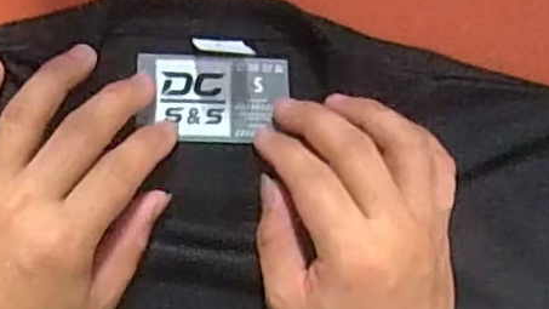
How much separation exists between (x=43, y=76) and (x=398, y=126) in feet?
0.539

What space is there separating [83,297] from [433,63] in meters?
0.216

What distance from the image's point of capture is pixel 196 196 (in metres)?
0.363

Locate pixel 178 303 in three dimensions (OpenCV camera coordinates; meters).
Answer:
(-0.049, 0.077, 0.365)

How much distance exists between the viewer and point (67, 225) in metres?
0.291

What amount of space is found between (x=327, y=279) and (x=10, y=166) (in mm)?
146

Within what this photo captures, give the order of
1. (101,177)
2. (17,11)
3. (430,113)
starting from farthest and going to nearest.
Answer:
(430,113)
(17,11)
(101,177)

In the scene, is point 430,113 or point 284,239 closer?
point 284,239

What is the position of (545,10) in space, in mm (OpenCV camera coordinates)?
(143, -75, 416)

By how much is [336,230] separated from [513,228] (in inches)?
5.26

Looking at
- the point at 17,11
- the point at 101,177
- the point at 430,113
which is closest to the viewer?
the point at 101,177

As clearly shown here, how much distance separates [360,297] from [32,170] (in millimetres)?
152

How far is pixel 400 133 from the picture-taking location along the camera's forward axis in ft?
1.133

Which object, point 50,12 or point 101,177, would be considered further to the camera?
point 50,12

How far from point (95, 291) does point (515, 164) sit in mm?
232

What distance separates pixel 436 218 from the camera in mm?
350

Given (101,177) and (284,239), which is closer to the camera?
(101,177)

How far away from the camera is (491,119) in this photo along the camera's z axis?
15.73 inches

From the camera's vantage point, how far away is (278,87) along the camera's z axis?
1.211 ft

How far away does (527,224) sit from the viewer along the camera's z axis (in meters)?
0.403

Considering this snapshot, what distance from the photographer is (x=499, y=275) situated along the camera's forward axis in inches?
15.84

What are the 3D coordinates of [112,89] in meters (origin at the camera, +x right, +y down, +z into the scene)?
(-0.075, -0.030, 0.334)

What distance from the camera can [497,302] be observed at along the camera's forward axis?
401 millimetres
